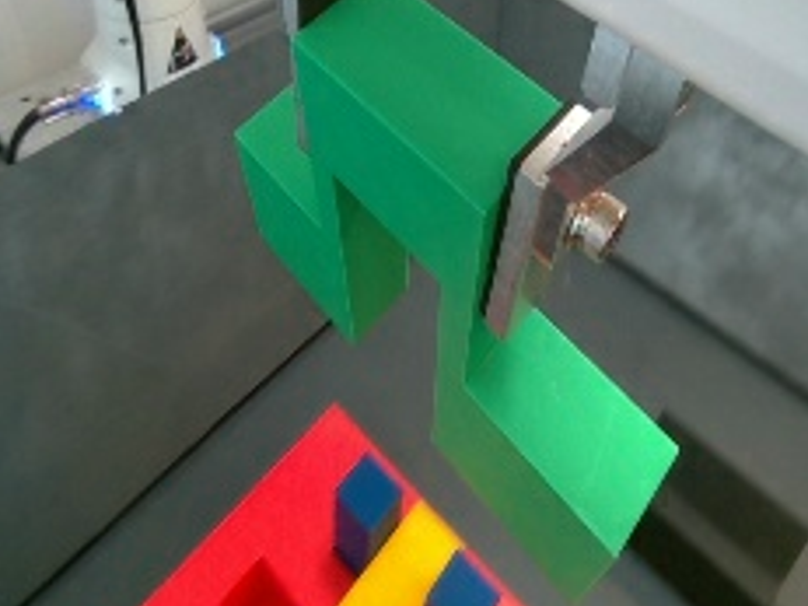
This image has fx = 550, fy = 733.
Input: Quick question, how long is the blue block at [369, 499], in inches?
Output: 1.9
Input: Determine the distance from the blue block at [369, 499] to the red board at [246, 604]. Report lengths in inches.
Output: 4.5
